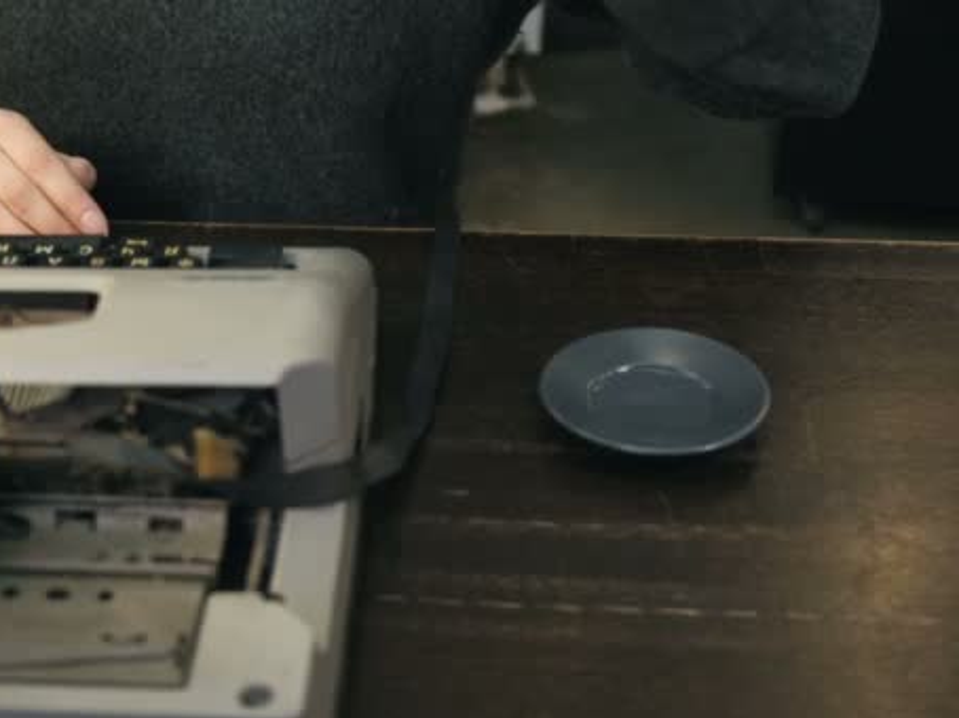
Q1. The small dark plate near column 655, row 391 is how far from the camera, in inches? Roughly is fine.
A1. 45 inches

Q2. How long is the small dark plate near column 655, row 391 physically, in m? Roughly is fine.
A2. 0.11 meters

